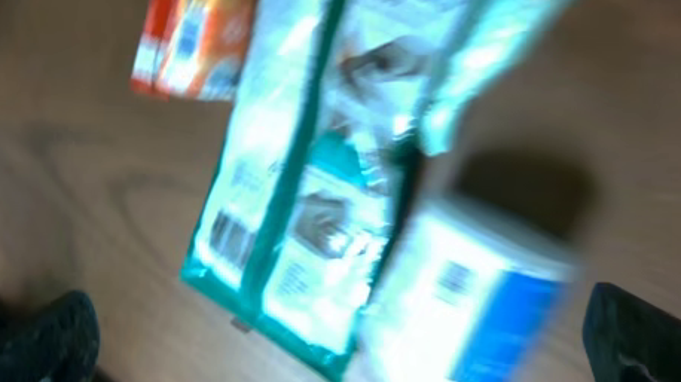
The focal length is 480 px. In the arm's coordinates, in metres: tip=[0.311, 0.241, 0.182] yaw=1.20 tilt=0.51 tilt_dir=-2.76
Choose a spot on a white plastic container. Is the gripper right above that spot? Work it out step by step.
White plastic container: at (479, 274)
Going straight down, the gripper lands at: (437, 216)
Offset right in the image ~ 0.020 m
Offset up in the image ~ -0.021 m
Image right, in the arm's axes = (cos(yaw), sin(yaw)) = (cos(1.20), sin(1.20)) = (0.362, 0.932)
Image up, in the arm's axes = (-sin(yaw), cos(yaw)) = (-0.932, 0.362)
Move = offset right * image right + offset up * image up = 0.020 * (0.362, 0.932) + (-0.021) * (-0.932, 0.362) = (0.027, 0.011) m
Goal = tip + move = (0.311, 0.241) + (0.027, 0.011) = (0.338, 0.252) m
Length of the move = sqrt(0.027**2 + 0.011**2) = 0.029 m
Lined up (within 0.02 m)? 0.029 >= 0.02, so no
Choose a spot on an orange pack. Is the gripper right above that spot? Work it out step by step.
Orange pack: at (211, 17)
Going straight down, the gripper lands at: (437, 216)
Offset right in the image ~ -0.128 m
Offset up in the image ~ 0.099 m
Image right, in the arm's axes = (cos(yaw), sin(yaw)) = (cos(1.20), sin(1.20)) = (0.362, 0.932)
Image up, in the arm's axes = (-sin(yaw), cos(yaw)) = (-0.932, 0.362)
Move = offset right * image right + offset up * image up = -0.128 * (0.362, 0.932) + 0.099 * (-0.932, 0.362) = (-0.139, -0.083) m
Goal = tip + move = (0.311, 0.241) + (-0.139, -0.083) = (0.172, 0.158) m
Length of the move = sqrt((-0.139)**2 + (-0.083)**2) = 0.162 m
Lined up (within 0.02 m)? 0.162 >= 0.02, so no
